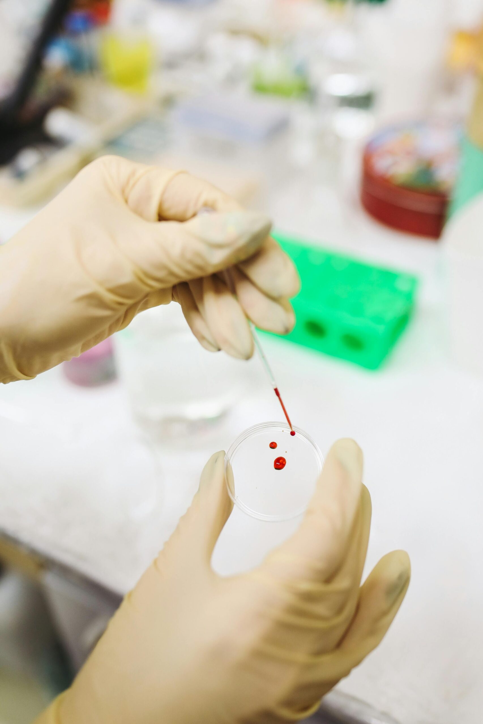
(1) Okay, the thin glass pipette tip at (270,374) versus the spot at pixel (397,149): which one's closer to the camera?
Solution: The thin glass pipette tip at (270,374).
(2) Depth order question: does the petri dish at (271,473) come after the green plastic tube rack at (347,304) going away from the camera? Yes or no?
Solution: No.
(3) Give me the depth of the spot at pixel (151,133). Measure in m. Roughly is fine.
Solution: About 0.57 m.
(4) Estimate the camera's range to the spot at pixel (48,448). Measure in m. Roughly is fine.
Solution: About 0.37 m.
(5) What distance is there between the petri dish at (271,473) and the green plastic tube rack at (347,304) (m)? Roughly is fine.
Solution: About 0.14 m.
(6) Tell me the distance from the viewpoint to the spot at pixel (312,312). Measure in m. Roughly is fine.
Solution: About 0.39 m.
